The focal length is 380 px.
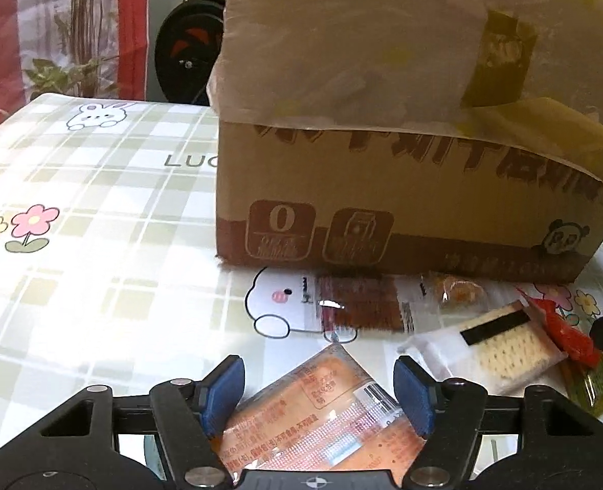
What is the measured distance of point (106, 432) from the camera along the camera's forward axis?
0.216 feet

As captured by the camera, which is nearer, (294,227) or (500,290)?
(294,227)

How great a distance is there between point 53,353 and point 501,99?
0.26m

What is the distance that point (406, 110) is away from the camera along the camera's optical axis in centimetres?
16.2

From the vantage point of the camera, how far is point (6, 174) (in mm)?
270

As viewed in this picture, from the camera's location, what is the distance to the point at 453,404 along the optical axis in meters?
0.08

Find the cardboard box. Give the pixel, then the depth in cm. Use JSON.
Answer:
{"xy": [418, 215], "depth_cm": 20.7}

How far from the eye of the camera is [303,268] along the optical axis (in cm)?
23.1

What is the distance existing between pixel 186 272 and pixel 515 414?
7.49 inches

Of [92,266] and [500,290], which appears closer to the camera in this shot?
[92,266]

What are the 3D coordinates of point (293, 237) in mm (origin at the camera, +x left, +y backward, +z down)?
(4, -213, -4)

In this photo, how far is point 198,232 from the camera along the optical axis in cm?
24.8

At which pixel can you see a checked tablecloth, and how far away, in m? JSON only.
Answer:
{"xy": [70, 245], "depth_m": 0.221}

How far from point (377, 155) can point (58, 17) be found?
888 mm

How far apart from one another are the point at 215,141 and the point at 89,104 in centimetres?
20.1

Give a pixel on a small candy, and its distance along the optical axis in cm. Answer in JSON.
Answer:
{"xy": [456, 289], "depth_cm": 22.7}

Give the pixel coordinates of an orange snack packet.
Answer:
[320,414]

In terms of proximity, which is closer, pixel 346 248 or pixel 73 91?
pixel 346 248

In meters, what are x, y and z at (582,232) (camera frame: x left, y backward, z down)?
(-0.204, -0.223, -0.013)

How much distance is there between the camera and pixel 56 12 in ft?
2.00

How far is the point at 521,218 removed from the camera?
212 millimetres

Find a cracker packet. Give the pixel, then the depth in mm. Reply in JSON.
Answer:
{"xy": [505, 342], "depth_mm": 194}

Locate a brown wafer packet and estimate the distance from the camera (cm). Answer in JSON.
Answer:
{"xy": [361, 309], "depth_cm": 21.9}
